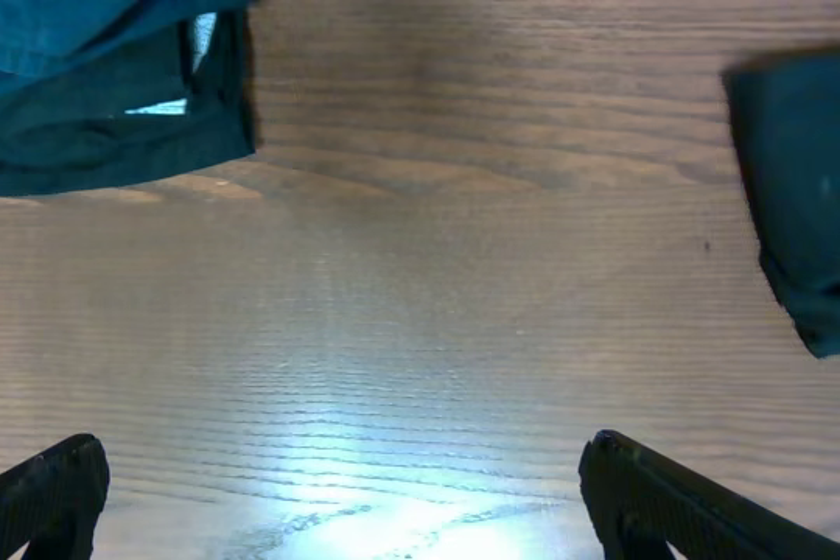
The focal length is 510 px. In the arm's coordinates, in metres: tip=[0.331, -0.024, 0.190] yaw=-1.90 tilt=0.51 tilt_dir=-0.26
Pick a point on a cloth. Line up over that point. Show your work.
Cloth: pixel (783, 92)
Going straight down, the gripper lands at: (359, 355)
Error right in the image ≈ 0.229 m
Error up in the image ≈ 0.145 m
Image right, in the arm's axes = (cos(yaw), sin(yaw)) = (cos(-1.90), sin(-1.90)) = (-0.323, -0.946)
Image up, in the arm's axes = (-sin(yaw), cos(yaw)) = (0.946, -0.323)
Move = error right × image right + error up × image up = 0.229 × (-0.323, -0.946) + 0.145 × (0.946, -0.323) = (0.063, -0.263) m
Goal = tip + move = (0.331, -0.024) + (0.063, -0.263) = (0.394, -0.287) m
Distance to move = √(0.063² + (-0.263)²) = 0.270 m
Lined up before moving (within 0.02 m)? 0.270 ≥ 0.02, so no
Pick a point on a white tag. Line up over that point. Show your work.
White tag: pixel (171, 108)
Going straight down, the gripper lands at: (359, 355)
Error right in the image ≈ -0.101 m
Error up in the image ≈ 0.135 m
Image right, in the arm's axes = (cos(yaw), sin(yaw)) = (cos(-1.90), sin(-1.90)) = (-0.323, -0.946)
Image up, in the arm's axes = (-sin(yaw), cos(yaw)) = (0.946, -0.323)
Move = error right × image right + error up × image up = -0.101 × (-0.323, -0.946) + 0.135 × (0.946, -0.323) = (0.160, 0.052) m
Goal = tip + move = (0.331, -0.024) + (0.160, 0.052) = (0.491, 0.028) m
Distance to move = √(0.160² + 0.052²) = 0.168 m
Lined up before moving (within 0.02 m)? 0.168 ≥ 0.02, so no
